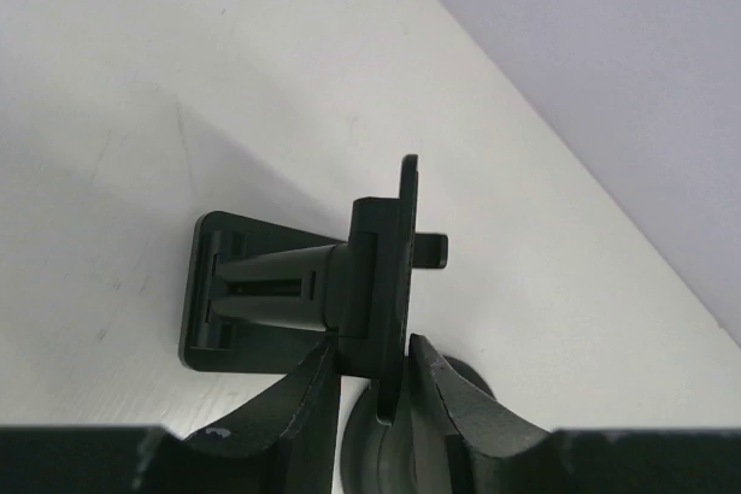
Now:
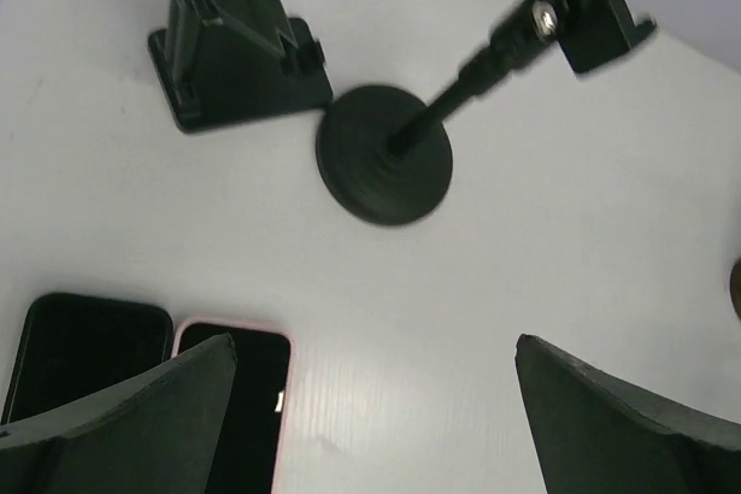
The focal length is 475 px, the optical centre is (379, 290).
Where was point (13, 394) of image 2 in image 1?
out of view
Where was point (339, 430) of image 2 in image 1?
out of view
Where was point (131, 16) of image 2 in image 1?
[170, 199]
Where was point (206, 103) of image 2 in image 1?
[227, 354]
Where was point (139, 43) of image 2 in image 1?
[164, 241]
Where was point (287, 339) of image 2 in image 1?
out of view
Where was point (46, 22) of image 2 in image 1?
[40, 184]
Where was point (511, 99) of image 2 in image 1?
[574, 385]
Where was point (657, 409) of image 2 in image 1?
on the gripper
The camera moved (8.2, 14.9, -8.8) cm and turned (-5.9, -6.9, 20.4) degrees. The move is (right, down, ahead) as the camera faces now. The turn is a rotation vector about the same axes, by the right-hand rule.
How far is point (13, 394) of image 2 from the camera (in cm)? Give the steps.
In image 1: out of view, so can't triangulate
Depth ≈ 25.2 cm
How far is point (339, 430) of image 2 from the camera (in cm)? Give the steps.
In image 1: out of view, so can't triangulate
Depth ≈ 33.1 cm
